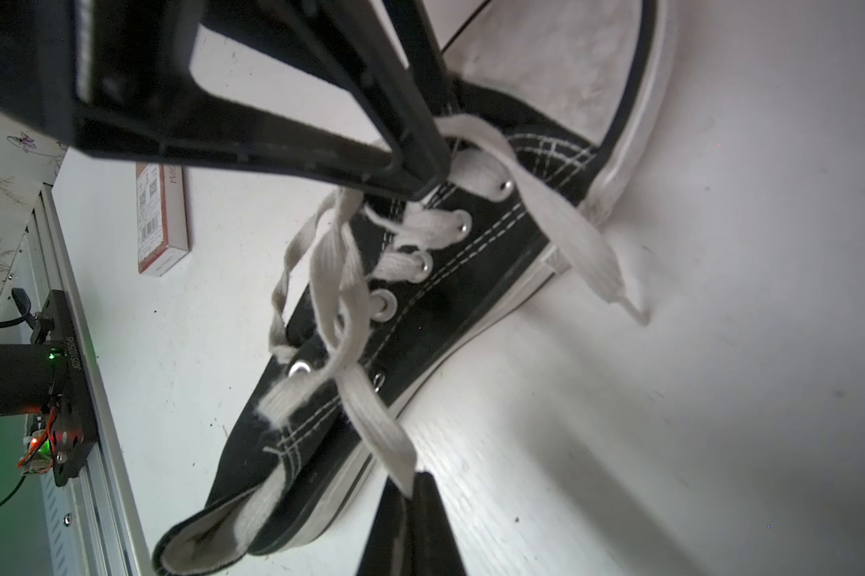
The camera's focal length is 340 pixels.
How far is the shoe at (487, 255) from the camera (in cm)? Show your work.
Real span ~ 21.4 cm
Opposite edges: (250, 553), (673, 23)
Span in pixels = sqrt((673 - 250)**2 + (553 - 23)**2) = 678 px
Distance = focal length * real span / span in pixels = 340 * 21.4 / 678 = 10.7 cm
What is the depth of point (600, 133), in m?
0.093
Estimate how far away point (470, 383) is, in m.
0.137
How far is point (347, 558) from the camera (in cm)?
6.5
